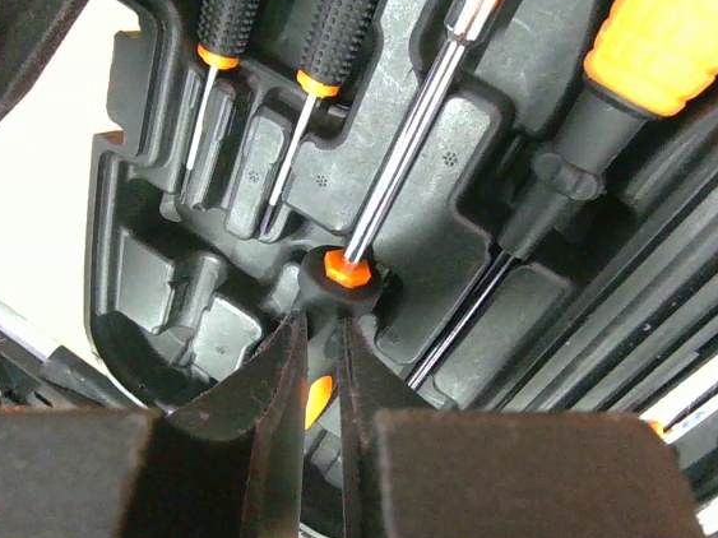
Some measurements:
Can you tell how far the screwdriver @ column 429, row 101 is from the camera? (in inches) Its depth is about 4.1 in.
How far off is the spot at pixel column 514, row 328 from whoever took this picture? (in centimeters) Approximately 13.0 cm.
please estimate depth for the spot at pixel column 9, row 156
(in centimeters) The depth is 19.2 cm.
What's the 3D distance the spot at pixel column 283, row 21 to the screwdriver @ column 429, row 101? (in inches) It's about 1.9 in.
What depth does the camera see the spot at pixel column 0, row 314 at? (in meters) Around 0.256 m.
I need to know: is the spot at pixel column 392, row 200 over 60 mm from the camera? Yes.
